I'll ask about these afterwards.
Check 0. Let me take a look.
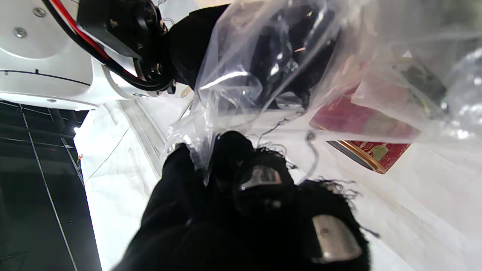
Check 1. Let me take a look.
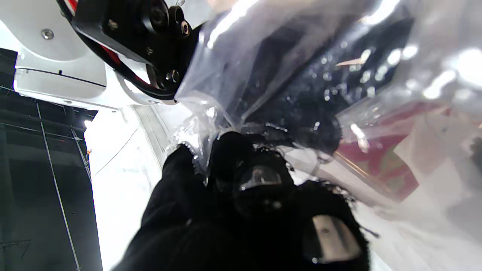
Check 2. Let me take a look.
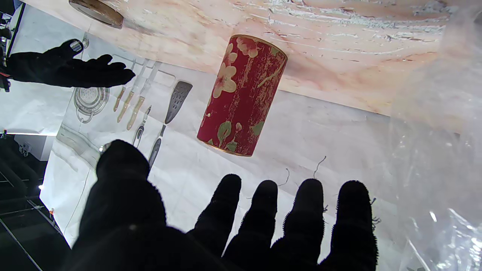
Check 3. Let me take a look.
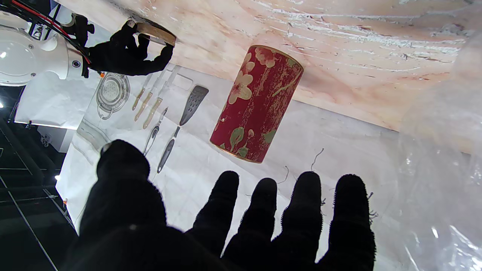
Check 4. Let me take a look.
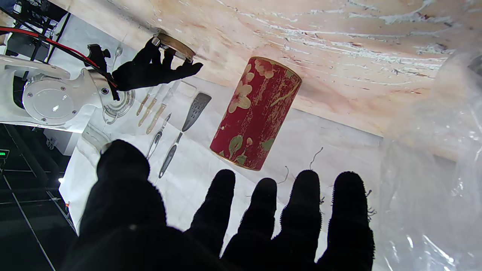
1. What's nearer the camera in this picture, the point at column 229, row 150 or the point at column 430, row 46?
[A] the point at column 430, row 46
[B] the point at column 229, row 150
A
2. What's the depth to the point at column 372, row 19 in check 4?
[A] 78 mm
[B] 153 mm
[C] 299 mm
B
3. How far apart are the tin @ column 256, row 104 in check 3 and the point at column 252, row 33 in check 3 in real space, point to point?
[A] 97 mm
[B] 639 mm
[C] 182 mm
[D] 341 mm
A
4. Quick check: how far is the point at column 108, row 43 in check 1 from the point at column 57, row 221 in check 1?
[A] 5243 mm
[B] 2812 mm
B
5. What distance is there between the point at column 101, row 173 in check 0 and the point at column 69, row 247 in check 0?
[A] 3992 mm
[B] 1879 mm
B
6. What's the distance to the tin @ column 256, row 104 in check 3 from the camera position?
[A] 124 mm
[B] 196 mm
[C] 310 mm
C
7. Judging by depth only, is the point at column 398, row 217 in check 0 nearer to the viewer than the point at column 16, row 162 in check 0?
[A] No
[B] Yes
B
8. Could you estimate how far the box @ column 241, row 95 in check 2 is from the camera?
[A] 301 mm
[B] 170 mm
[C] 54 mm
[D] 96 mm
A
